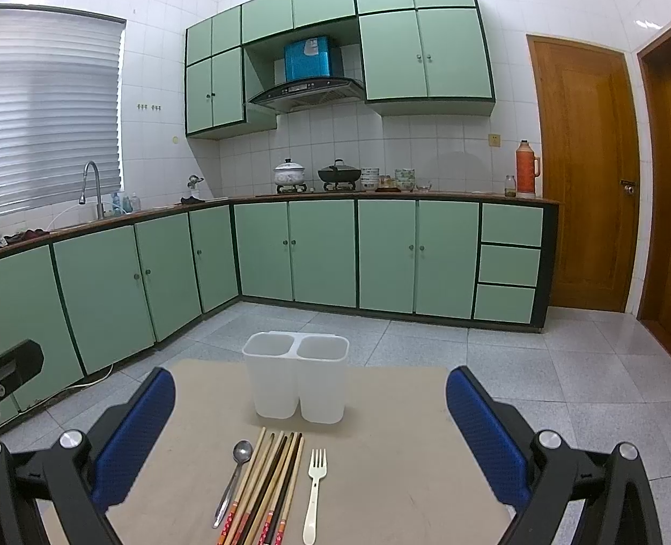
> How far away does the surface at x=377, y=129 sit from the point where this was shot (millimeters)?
2244 mm
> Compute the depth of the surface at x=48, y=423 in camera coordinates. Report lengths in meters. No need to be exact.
0.91 m
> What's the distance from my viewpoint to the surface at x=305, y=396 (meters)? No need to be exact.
0.46 m
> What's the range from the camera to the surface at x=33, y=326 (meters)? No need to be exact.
0.97 m
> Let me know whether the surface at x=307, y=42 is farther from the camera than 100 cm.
yes
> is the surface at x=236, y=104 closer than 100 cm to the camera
no
